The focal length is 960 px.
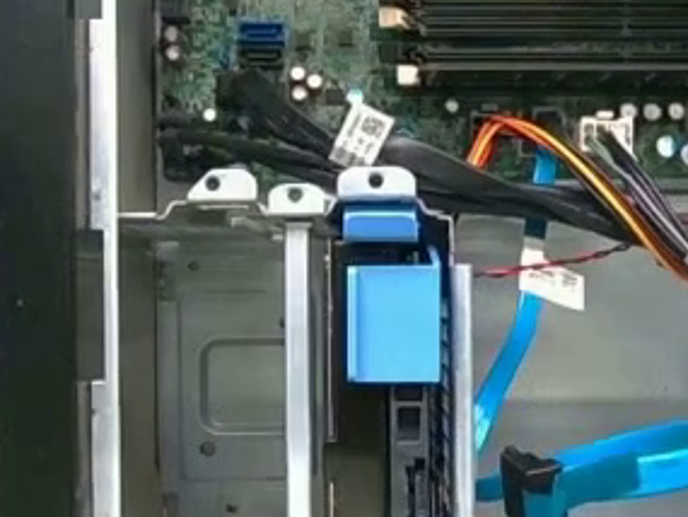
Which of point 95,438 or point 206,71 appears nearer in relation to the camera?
point 95,438

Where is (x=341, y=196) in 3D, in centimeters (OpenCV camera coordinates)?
(0.0, -1.4, 21.2)

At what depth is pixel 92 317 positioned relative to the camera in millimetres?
203

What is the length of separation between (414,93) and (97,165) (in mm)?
174

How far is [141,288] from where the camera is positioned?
13.28 inches

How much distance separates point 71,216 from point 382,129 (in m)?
0.11

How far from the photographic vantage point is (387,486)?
219 millimetres

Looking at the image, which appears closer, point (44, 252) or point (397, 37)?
point (44, 252)

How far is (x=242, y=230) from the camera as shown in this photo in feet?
0.95

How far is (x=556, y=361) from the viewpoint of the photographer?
0.37 meters

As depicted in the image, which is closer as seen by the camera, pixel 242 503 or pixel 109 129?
pixel 109 129

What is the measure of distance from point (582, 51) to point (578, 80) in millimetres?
15

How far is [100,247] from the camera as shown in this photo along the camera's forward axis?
0.670ft

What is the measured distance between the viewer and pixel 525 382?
372 mm

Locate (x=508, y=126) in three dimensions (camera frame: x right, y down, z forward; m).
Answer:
(0.056, -0.044, 0.322)

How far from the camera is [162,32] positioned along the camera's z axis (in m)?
0.35

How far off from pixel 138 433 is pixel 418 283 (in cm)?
15.0

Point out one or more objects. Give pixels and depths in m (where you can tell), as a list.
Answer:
- blue cable (619,467)
- disk (394,322): 0.213 m
